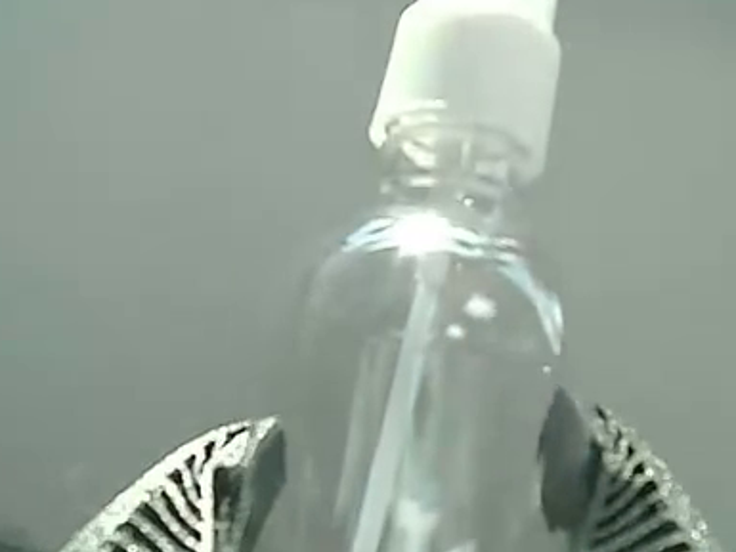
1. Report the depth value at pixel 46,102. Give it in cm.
I'd estimate 28.2 centimeters.
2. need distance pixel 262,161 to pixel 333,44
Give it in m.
Around 0.042 meters, point to point.
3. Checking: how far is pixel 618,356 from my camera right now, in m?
Roughly 0.259 meters.
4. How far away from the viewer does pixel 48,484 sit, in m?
About 0.295 meters.
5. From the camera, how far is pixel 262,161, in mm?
I'd estimate 272 millimeters.
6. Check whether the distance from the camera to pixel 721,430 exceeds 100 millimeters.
Yes.
